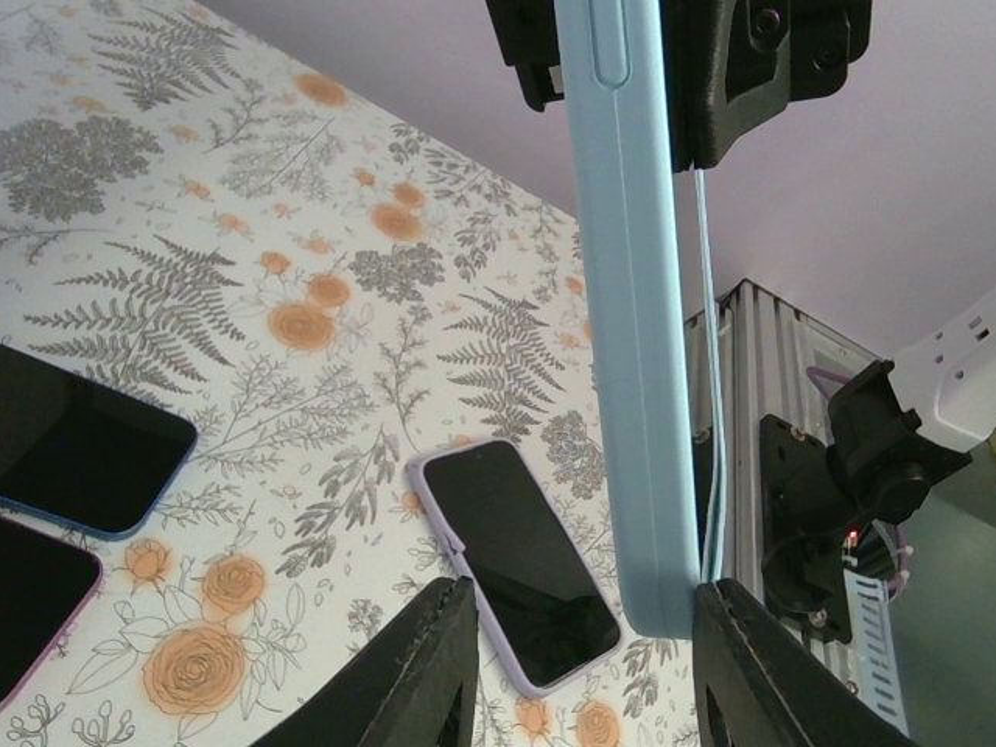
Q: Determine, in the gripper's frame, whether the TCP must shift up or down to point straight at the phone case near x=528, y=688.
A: down
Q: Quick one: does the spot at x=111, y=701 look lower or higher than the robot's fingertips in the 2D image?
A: lower
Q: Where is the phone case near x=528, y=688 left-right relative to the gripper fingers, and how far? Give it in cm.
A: left by 2.8 cm
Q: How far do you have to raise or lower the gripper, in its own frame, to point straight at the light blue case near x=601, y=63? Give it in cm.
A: up by 7.1 cm
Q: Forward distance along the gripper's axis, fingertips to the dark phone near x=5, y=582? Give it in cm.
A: 13.6 cm
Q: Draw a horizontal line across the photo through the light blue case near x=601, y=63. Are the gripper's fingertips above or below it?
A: below
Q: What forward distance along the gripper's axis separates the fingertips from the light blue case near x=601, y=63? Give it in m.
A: 0.012 m
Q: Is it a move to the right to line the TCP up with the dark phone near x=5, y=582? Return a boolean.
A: false
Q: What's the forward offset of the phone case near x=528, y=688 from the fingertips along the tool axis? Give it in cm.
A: 17.7 cm
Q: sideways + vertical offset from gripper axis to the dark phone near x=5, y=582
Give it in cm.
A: left by 23.7 cm, down by 12.2 cm
